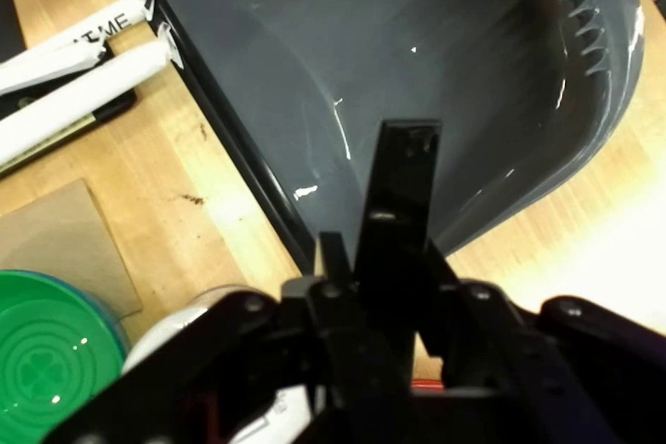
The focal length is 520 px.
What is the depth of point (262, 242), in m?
0.303
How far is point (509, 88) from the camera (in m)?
0.298
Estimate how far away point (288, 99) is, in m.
0.296
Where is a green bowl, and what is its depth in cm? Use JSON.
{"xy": [6, 349], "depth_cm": 28.5}
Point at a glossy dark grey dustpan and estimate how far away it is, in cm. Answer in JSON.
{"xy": [334, 43], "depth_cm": 29.7}
